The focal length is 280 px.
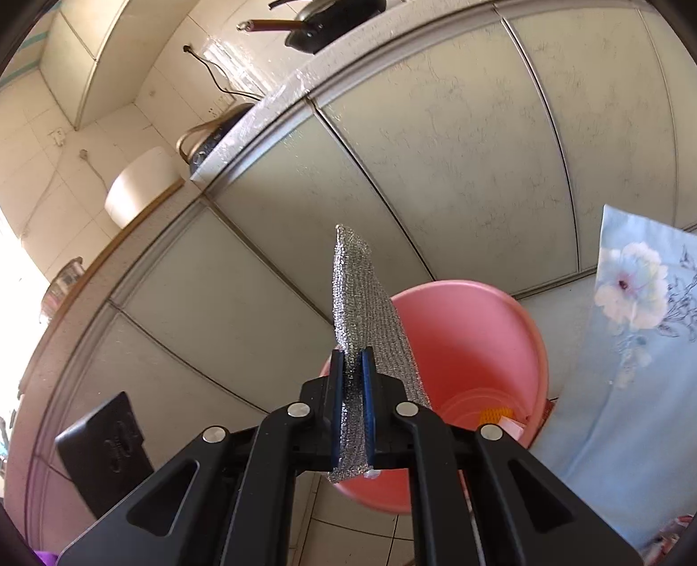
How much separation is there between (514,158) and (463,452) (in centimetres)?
53.4

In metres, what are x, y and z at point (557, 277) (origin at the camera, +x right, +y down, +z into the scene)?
(0.552, -0.015, 0.575)

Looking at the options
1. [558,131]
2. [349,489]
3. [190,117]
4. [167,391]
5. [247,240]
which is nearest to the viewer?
[349,489]

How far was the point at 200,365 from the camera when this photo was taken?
0.507m

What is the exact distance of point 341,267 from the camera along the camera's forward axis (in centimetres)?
13.7

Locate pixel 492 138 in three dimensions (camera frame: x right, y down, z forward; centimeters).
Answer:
(26.2, -26.5, 40.3)

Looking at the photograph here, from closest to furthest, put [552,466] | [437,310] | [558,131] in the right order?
[552,466]
[437,310]
[558,131]

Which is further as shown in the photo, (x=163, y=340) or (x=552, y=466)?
(x=163, y=340)

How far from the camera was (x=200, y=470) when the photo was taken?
4.9 centimetres

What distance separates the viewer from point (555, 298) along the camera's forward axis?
23.33 inches

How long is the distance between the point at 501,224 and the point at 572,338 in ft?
1.123

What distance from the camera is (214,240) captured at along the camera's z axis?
2.056 ft

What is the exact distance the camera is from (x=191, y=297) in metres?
0.538

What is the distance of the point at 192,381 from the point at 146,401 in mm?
117

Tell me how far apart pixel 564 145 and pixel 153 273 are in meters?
0.869

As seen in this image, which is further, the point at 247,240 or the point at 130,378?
the point at 247,240

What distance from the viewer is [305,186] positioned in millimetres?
566

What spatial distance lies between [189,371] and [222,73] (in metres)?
1.165

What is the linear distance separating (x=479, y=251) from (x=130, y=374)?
78.4 cm

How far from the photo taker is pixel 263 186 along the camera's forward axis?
58.2cm

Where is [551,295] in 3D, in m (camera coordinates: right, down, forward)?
(0.559, 0.032, 0.607)

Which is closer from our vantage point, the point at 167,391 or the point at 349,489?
the point at 349,489

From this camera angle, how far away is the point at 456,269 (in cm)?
64.2
